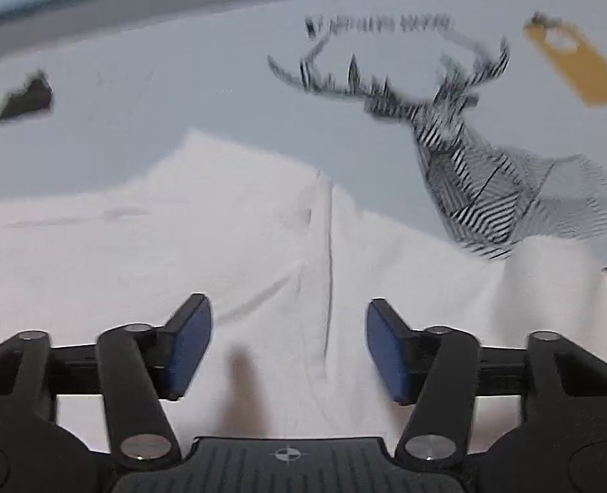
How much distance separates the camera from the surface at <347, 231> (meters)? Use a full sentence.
From the lens, the surface at <347, 231> is about 0.236 meters away.
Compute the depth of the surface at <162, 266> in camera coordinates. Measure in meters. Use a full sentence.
The surface at <162, 266> sits 0.230 meters from the camera.
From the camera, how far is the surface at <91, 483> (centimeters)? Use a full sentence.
In camera coordinates, the surface at <91, 483> has a depth of 5.1 centimeters.
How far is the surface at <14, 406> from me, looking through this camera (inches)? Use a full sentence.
Measured from the camera, the surface at <14, 406> is 2.5 inches away.
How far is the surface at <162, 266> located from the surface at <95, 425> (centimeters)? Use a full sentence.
The actual distance between the surface at <162, 266> and the surface at <95, 425> is close to 8.8 centimeters.
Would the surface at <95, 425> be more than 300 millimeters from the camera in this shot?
No.
